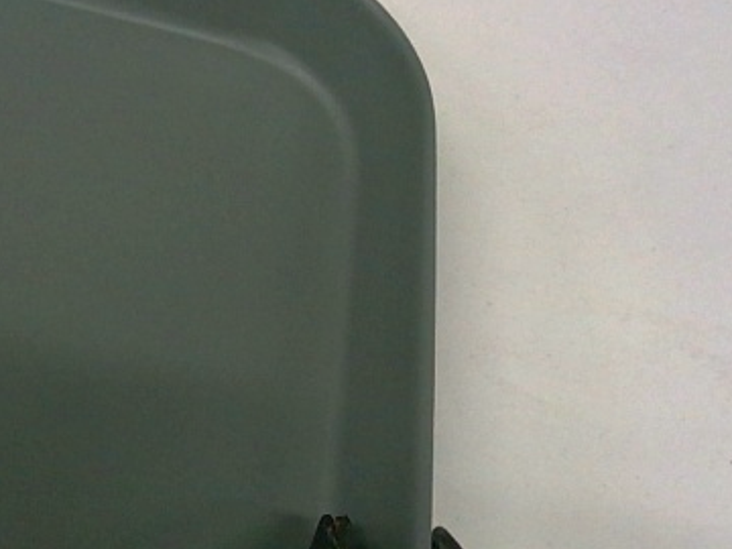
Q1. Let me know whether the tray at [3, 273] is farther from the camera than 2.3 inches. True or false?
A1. True.

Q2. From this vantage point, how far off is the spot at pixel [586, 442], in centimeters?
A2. 12.7 centimeters.

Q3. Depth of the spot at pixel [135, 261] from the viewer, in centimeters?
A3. 13.6 centimeters.

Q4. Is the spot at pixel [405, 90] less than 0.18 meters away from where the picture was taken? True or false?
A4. True.

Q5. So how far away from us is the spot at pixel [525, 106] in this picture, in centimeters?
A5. 17.1 centimeters.

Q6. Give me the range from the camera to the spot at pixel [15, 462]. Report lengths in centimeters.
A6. 9.7 centimeters.

